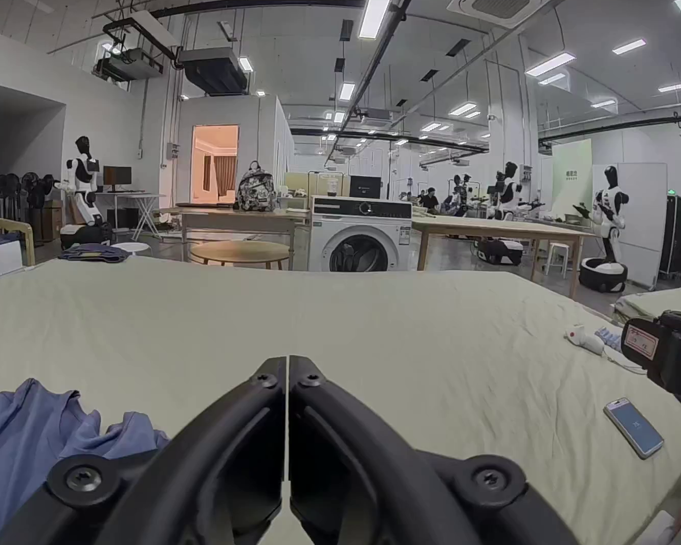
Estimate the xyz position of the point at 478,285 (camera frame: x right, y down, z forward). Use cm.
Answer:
(54.6, 6.3, 109.2)

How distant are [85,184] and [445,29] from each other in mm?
8058

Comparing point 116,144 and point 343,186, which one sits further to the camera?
point 343,186

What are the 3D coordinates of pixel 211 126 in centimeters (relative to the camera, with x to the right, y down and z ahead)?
(-289.8, -336.2, 564.2)

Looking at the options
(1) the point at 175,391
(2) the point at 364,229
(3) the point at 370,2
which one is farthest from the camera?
(3) the point at 370,2

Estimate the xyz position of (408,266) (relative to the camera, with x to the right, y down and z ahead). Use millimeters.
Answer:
(414, -28, 1760)

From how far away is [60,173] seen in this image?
296.0 cm

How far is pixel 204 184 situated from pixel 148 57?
10.793ft

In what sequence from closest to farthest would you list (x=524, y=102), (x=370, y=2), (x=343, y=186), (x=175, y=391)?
(x=175, y=391), (x=370, y=2), (x=524, y=102), (x=343, y=186)

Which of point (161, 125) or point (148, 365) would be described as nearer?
point (148, 365)

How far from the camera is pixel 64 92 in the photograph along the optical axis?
2.582m

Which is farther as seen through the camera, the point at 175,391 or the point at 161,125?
the point at 161,125

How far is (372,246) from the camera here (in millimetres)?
1735

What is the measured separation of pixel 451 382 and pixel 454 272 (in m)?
0.845

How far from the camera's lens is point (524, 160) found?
5677mm

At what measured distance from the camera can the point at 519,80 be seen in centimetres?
521.4

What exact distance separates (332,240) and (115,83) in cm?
646.8

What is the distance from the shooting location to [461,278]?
1.196m

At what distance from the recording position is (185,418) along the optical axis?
1.117 ft

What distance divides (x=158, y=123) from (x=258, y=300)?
6.193 metres

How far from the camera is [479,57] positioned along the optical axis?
5.001m

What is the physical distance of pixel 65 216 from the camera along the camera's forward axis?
3.200 metres

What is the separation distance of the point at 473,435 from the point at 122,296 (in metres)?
0.851
